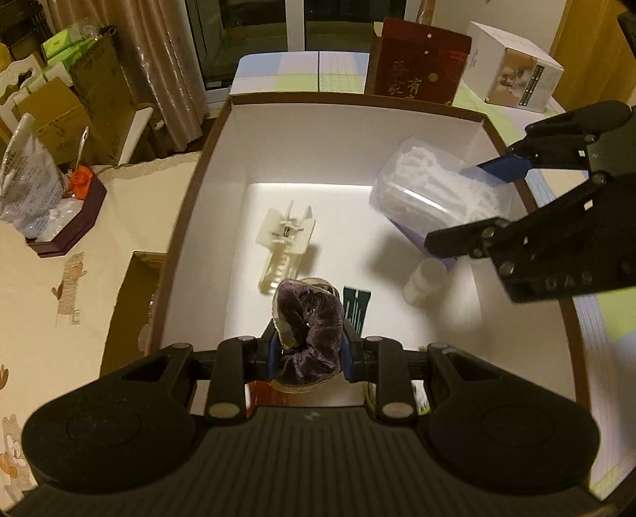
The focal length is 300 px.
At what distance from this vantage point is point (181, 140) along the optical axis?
1335 mm

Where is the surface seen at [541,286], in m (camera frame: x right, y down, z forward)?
(0.087, 0.013, 0.086)

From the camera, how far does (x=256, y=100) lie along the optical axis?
222 millimetres

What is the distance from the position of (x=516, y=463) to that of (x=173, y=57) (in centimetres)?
152.3

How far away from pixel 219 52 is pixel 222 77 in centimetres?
78.5

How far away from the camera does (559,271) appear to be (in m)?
0.076

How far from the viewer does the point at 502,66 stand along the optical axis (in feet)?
1.146

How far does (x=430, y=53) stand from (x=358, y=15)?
2652 mm

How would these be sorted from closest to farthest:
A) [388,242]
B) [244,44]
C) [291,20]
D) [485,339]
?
[485,339], [388,242], [291,20], [244,44]

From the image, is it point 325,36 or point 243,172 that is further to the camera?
point 325,36

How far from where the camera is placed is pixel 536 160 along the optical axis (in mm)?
134

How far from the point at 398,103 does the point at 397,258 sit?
14.0cm

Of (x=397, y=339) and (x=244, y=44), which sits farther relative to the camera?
(x=244, y=44)

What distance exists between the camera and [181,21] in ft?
3.418

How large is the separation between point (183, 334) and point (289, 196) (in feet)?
0.621

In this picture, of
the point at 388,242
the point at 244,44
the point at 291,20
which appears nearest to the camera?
the point at 388,242

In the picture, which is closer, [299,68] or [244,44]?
[299,68]

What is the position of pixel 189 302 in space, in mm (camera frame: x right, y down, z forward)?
(-72, 29, 163)

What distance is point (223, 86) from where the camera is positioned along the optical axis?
1620 millimetres

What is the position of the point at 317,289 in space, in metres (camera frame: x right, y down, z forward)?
(0.003, 0.017, 0.135)

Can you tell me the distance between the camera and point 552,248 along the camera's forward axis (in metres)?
0.084

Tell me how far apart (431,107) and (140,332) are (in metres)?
0.534

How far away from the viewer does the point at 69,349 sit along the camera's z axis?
1.495 feet
